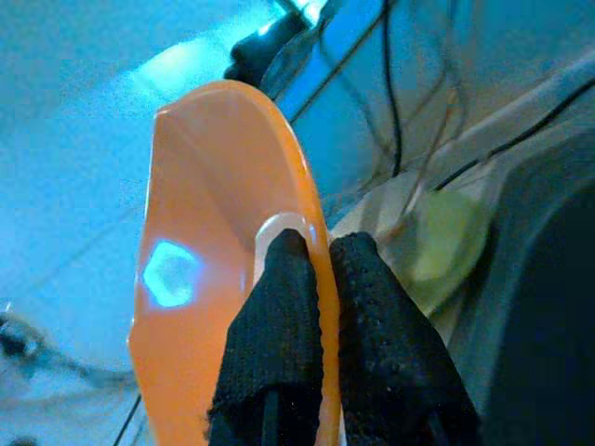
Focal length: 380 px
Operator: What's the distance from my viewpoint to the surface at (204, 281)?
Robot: 20.4 centimeters
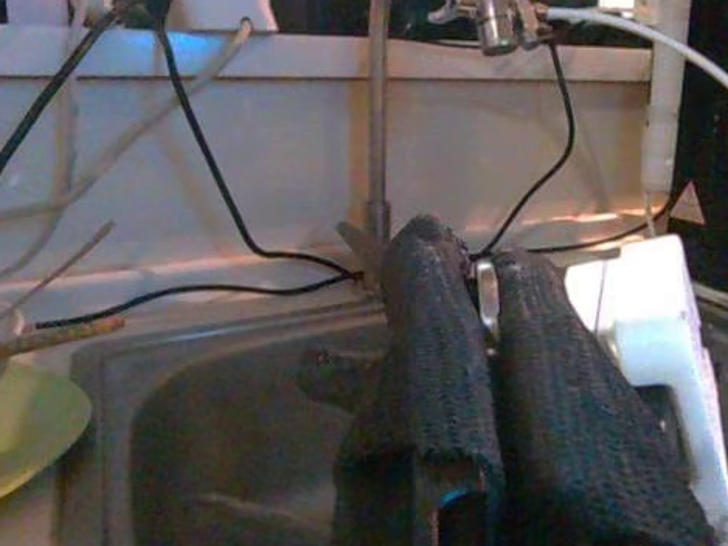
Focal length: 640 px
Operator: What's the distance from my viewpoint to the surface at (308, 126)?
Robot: 56.2 centimeters
